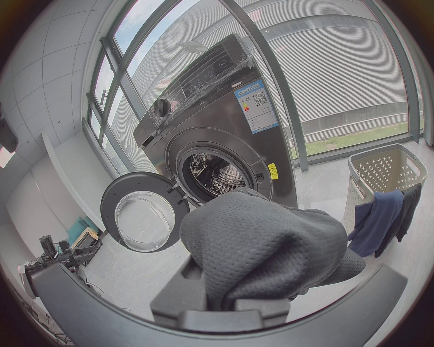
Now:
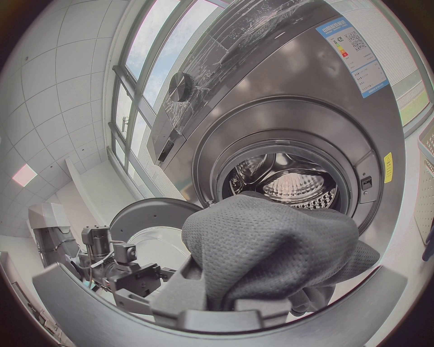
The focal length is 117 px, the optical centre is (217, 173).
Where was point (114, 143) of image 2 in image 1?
[90, 114]
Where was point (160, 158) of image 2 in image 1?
[143, 144]
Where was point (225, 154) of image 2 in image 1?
[184, 149]
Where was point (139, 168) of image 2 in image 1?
[114, 140]
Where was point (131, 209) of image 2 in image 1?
[121, 179]
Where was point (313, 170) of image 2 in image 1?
hidden
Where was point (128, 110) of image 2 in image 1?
[109, 83]
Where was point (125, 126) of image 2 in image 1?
[104, 99]
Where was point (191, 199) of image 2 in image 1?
[164, 173]
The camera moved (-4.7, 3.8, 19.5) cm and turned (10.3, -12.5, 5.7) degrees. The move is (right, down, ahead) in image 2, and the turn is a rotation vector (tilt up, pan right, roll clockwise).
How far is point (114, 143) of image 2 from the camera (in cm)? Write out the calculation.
Match in image 1: (90, 114)
Lens distortion: too large to triangulate
Estimated depth: about 258.2 cm
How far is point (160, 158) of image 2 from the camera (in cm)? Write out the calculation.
Match in image 1: (143, 144)
Lens distortion: too large to triangulate
Estimated depth: about 36.4 cm
